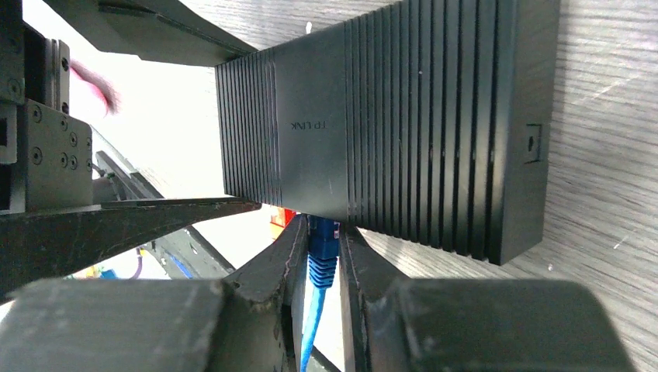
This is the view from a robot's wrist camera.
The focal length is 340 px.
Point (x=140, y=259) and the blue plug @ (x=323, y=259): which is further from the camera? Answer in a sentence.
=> From the camera's viewpoint, the farther of point (x=140, y=259) and the blue plug @ (x=323, y=259) is point (x=140, y=259).
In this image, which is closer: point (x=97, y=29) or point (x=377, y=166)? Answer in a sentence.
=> Of point (x=97, y=29) and point (x=377, y=166), the lower depth value goes to point (x=377, y=166).
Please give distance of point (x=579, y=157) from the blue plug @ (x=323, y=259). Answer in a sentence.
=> The distance of point (x=579, y=157) from the blue plug @ (x=323, y=259) is about 9.4cm.
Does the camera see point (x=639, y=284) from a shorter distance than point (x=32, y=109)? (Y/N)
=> Y
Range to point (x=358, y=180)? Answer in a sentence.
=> Point (x=358, y=180) has a depth from the camera of 11.0cm.
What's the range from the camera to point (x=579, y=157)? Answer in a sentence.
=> Measured from the camera, point (x=579, y=157) is 9.4cm away.
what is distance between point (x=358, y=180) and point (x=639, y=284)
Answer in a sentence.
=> The estimated distance from point (x=639, y=284) to point (x=358, y=180) is 8.4cm.
